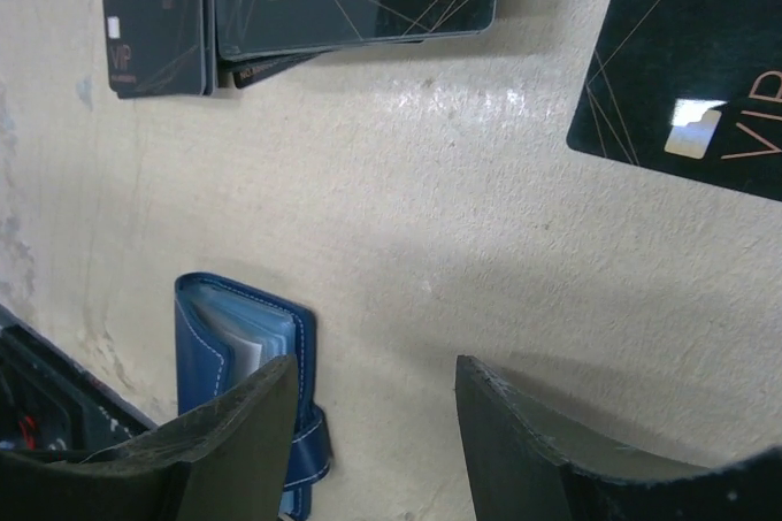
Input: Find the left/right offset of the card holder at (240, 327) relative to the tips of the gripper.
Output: 5.2 cm left
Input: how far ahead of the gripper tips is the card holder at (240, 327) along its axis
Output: 3.8 cm
